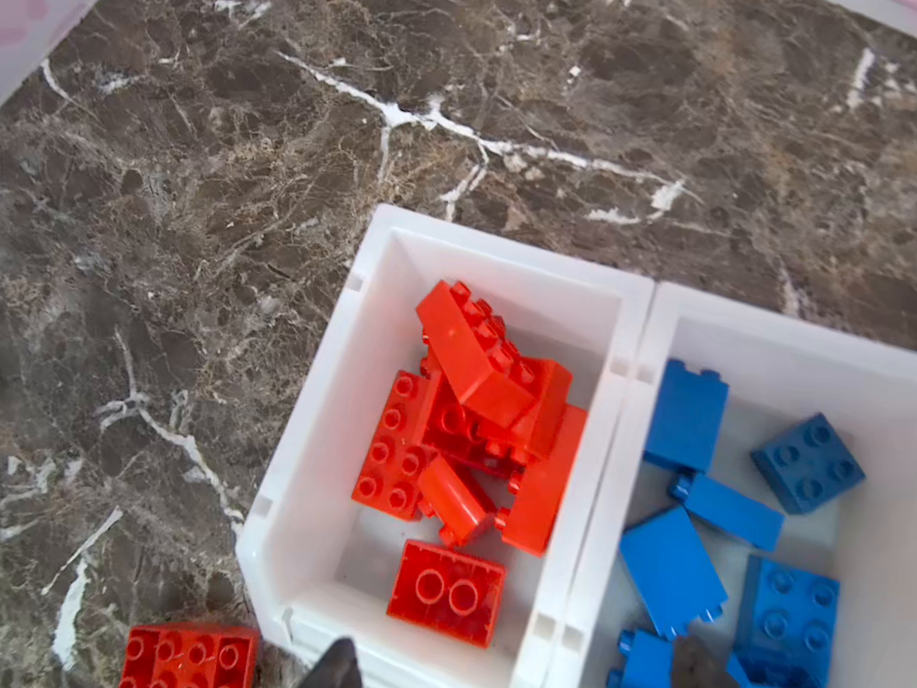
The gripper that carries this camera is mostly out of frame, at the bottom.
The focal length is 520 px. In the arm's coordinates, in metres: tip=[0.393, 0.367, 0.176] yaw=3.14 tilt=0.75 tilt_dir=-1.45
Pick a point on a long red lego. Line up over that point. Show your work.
Long red lego: at (192, 663)
Going straight down, the gripper lands at: (540, 604)
Offset right in the picture ≈ -0.164 m
Offset up in the picture ≈ -0.034 m
Picture right, in the arm's axes = (cos(yaw), sin(yaw)) = (cos(3.14), sin(3.14)) = (-1.000, 0.002)
Picture up, in the arm's axes = (-sin(yaw), cos(yaw)) = (-0.002, -1.000)
Move = offset right * picture right + offset up * picture up = -0.164 * (-1.000, 0.002) + (-0.034) * (-0.002, -1.000) = (0.164, 0.034) m
Target = tip + move = (0.393, 0.367) + (0.164, 0.034) = (0.557, 0.401) m
Distance to move = sqrt(0.164^2 + 0.034^2) = 0.167 m
Lined up before the move (within 0.02 m)? 0.167 >= 0.02, so no
